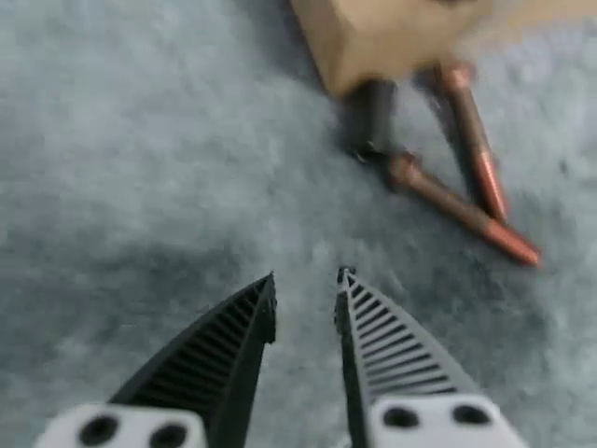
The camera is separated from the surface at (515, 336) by 17.2 centimetres.
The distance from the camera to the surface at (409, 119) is 19.3 centimetres.
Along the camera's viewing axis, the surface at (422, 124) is 19.2 centimetres out.
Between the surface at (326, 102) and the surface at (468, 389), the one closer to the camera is the surface at (468, 389).
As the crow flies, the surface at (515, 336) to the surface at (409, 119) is 10.3 centimetres.
